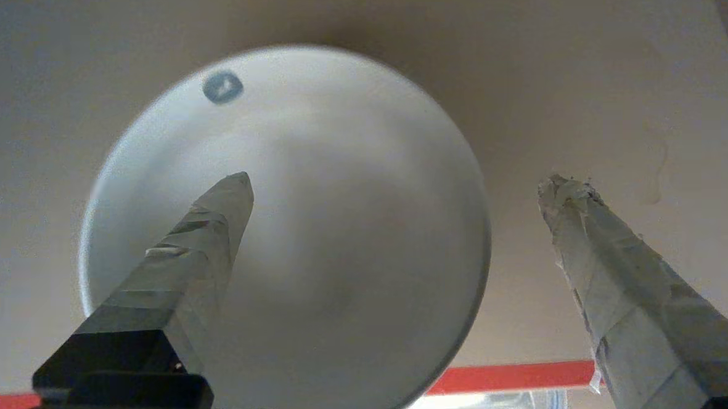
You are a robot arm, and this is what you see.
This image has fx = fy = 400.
Prompt: the depth at the dish near <341, 241>? Use centimeters. Roughly is fine. Number only.
Response: 16

Prompt: I'd like the distance from the camera to pixel <228, 120>. Use centimeters. Roughly is fine. Number only.
Response: 15

Prompt: What distance is pixel <29, 48> from the camera at? Use centimeters. Roughly is fine. Number only.
Response: 21

